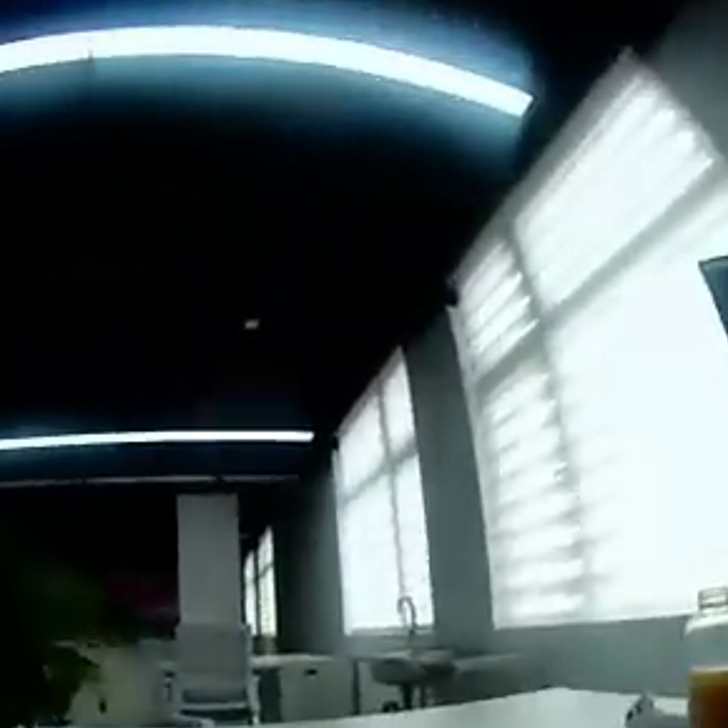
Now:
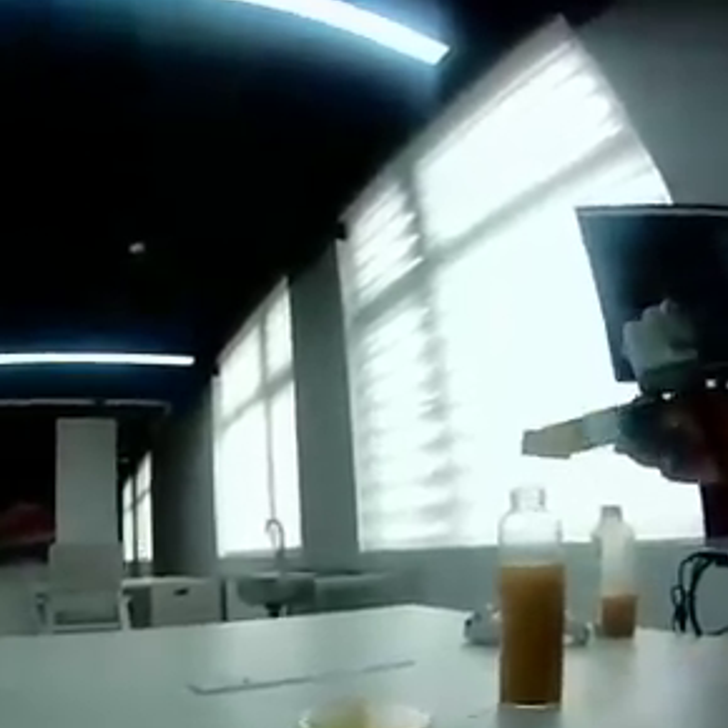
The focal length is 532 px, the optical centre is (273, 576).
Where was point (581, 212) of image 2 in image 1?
[704, 264]
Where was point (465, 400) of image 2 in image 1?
[593, 467]
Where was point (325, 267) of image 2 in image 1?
[438, 335]
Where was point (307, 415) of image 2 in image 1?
[432, 488]
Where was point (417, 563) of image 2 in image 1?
[554, 640]
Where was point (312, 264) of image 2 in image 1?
[425, 333]
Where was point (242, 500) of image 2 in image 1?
[369, 576]
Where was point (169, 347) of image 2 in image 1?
[287, 423]
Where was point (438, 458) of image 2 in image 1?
[570, 529]
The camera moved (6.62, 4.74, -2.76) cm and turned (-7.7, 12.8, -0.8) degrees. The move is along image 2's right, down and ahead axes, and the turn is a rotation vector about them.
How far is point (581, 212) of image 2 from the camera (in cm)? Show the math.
In image 1: (704, 264)
Lens distortion: too large to triangulate
Estimated depth ≈ 73.1 cm
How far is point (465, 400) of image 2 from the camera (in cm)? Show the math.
In image 1: (593, 467)
Lens distortion: too large to triangulate
Estimated depth ≈ 182.9 cm
